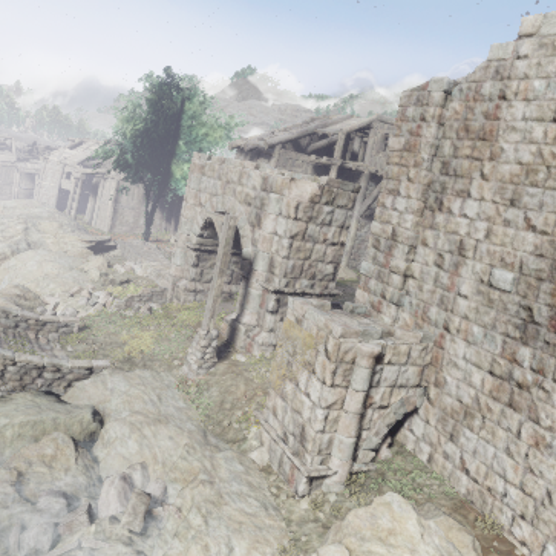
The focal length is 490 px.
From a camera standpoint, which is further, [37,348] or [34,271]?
[34,271]

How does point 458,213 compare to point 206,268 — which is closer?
point 458,213

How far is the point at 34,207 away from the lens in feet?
134

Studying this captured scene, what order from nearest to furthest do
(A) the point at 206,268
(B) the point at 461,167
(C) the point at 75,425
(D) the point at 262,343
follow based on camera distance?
(B) the point at 461,167 → (C) the point at 75,425 → (D) the point at 262,343 → (A) the point at 206,268

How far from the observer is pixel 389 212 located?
12.2m

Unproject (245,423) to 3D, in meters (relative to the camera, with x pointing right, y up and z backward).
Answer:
(-0.86, -3.61, -12.71)

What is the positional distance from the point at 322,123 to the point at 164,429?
22.0 metres

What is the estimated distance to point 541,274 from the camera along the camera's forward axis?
944cm

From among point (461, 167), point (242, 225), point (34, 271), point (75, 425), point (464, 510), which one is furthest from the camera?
point (34, 271)

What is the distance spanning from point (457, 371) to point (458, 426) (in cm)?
111

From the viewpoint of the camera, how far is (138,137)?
107 feet

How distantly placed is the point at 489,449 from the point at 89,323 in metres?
14.3

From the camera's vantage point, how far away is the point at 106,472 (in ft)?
36.7

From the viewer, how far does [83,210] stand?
188 feet

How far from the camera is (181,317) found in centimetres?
1857

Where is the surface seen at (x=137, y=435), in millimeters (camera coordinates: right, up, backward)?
(-3415, -3726, -11924)

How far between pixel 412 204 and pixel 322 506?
683cm

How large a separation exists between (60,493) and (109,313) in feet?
33.6

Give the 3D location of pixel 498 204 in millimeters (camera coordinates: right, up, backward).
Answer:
(4455, 1544, -10170)

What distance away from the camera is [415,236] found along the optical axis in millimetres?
11694

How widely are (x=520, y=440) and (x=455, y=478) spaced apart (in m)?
1.73

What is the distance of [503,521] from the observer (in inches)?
383

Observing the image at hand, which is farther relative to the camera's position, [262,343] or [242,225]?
[242,225]
